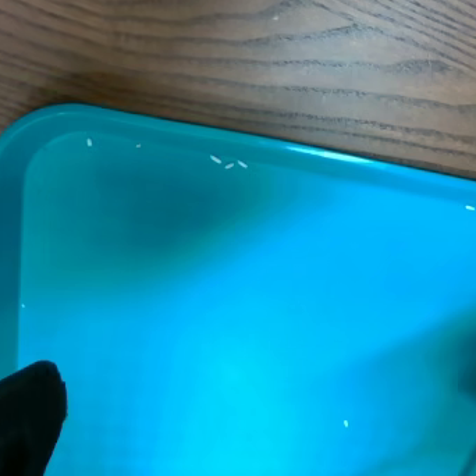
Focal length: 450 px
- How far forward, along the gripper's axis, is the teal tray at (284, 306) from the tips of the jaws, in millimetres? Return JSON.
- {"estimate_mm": 153}
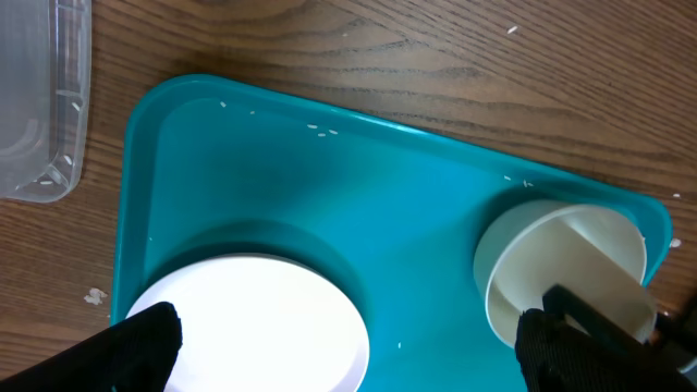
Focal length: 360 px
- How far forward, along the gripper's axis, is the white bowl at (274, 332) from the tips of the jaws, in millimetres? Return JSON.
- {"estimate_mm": 138}
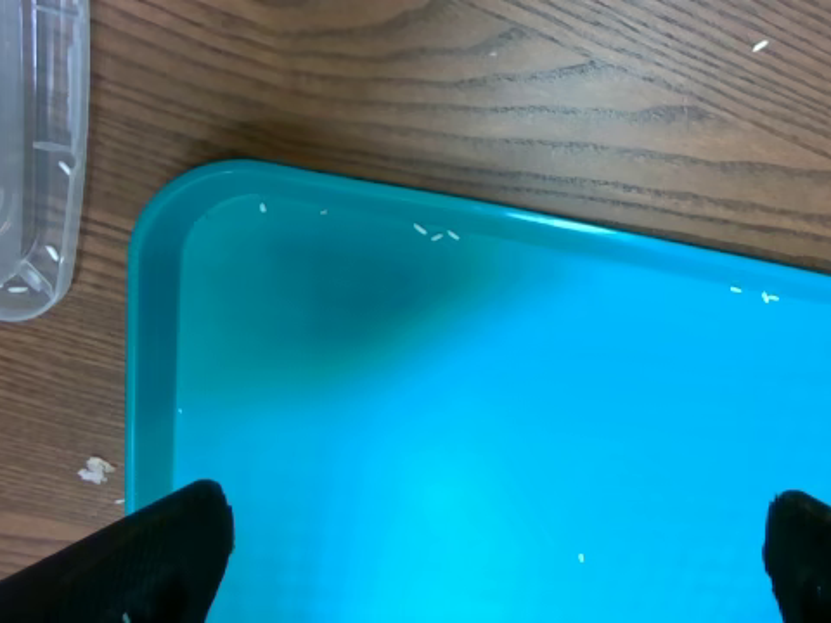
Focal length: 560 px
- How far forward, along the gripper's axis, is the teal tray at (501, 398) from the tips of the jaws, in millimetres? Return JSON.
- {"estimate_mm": 154}
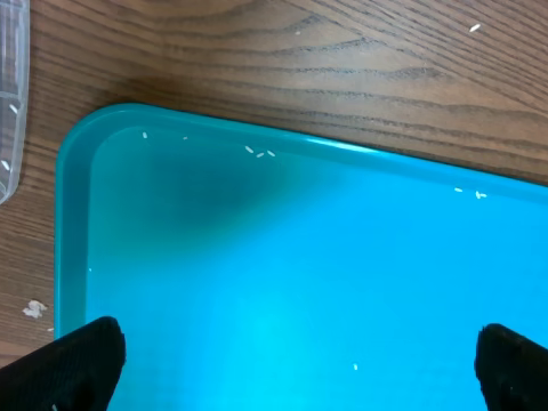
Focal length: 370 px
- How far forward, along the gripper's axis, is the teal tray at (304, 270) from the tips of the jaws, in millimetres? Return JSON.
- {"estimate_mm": 153}
